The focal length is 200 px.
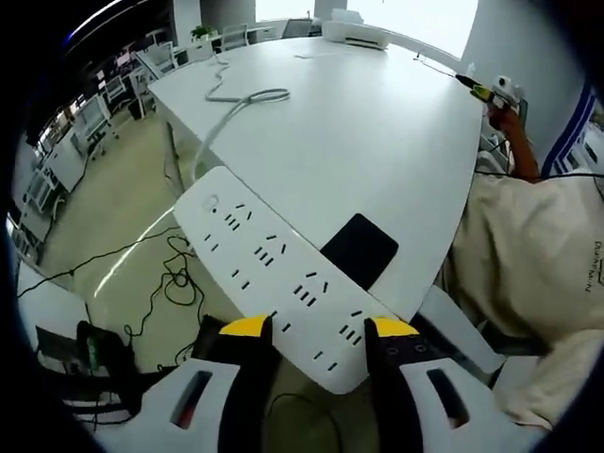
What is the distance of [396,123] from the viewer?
274mm

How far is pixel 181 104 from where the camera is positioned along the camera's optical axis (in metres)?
0.30

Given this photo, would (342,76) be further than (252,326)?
Yes

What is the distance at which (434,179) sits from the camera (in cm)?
21.4

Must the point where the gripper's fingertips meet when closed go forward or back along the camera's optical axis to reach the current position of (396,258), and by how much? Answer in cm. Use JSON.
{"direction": "forward", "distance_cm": 3.7}

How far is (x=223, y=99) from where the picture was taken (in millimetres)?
288

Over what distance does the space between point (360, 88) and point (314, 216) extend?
347 mm

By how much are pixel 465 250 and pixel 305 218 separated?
0.28m

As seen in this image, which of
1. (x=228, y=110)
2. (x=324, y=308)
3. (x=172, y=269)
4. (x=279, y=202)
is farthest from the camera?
(x=172, y=269)

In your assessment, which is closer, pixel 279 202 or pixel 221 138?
pixel 279 202

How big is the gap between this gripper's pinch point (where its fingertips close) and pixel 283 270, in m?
0.03

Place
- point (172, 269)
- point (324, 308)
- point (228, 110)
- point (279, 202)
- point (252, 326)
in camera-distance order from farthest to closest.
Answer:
point (172, 269), point (228, 110), point (279, 202), point (324, 308), point (252, 326)

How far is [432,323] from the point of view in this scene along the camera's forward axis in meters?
0.22

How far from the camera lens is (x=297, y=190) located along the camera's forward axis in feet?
0.62

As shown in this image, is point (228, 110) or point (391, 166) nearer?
point (391, 166)

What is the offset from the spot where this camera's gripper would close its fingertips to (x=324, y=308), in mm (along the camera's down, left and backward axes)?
(5, -8, -2)

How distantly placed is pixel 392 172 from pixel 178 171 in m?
1.06

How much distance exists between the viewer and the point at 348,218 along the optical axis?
0.18 m

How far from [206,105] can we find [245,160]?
0.719 feet

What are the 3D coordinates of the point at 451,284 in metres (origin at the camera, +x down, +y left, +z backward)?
(0.101, -0.237, -0.276)

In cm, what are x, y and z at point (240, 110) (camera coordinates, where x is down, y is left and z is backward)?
(-18.8, 12.3, -26.6)

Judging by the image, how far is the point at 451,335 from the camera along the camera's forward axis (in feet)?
0.69

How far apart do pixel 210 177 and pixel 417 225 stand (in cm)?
21.2

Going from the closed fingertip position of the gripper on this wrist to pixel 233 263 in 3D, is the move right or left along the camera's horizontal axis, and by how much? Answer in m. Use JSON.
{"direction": "left", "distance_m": 0.059}

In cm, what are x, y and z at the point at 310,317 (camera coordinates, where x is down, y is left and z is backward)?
(6.1, 0.4, -12.3)

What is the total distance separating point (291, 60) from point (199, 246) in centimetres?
61.6

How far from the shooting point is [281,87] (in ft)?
1.05
